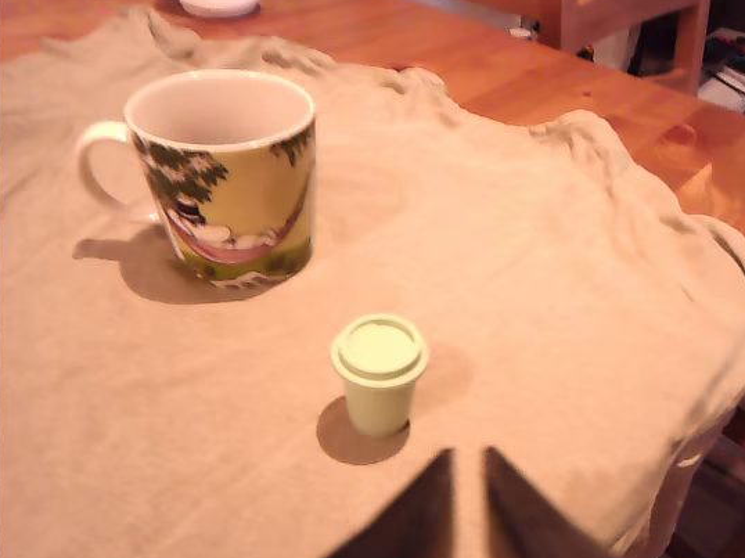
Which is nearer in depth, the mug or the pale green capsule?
Pretty sure it's the pale green capsule.
